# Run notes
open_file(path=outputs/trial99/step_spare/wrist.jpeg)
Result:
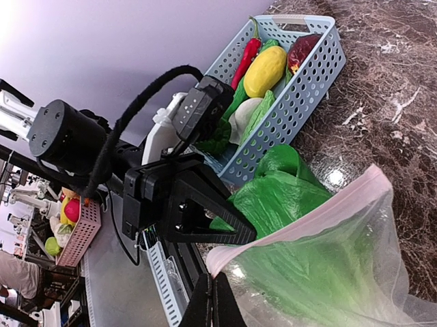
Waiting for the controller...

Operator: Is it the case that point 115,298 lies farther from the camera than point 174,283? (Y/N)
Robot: Y
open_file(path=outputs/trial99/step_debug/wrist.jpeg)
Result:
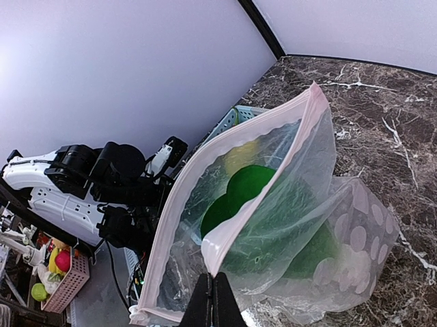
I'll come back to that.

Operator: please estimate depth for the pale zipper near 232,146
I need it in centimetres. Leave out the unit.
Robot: 16.5
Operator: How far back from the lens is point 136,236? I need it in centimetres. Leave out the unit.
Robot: 55.1
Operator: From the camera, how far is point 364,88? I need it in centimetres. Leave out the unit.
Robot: 44.1
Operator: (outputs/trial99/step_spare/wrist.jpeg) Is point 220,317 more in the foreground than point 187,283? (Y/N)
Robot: Y
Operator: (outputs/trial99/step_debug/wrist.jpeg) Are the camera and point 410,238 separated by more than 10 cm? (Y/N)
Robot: Y
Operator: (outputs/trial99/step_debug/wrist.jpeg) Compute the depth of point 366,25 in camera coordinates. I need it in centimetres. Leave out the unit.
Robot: 41.1
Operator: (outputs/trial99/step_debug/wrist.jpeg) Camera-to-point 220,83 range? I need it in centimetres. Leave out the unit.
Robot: 75.1
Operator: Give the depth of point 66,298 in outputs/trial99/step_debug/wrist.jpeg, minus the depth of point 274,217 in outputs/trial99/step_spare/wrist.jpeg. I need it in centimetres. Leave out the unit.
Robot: 46.2
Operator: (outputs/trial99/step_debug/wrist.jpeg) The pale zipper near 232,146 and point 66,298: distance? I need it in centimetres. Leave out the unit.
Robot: 87.4
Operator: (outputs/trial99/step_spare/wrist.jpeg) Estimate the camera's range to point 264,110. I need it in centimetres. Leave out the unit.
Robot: 33.4
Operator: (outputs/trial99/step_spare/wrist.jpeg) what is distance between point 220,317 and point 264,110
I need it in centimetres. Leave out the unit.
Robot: 31.0
